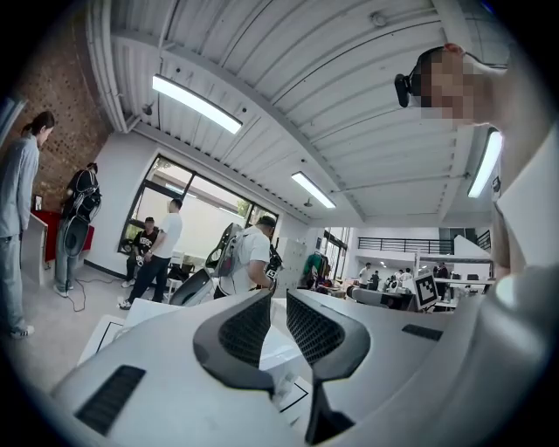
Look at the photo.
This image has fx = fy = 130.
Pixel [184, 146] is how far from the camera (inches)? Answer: 85in
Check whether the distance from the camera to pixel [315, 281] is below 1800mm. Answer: no
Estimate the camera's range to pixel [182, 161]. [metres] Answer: 2.34m
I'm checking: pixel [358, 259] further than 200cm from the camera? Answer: yes
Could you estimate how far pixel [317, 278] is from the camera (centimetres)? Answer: 435cm
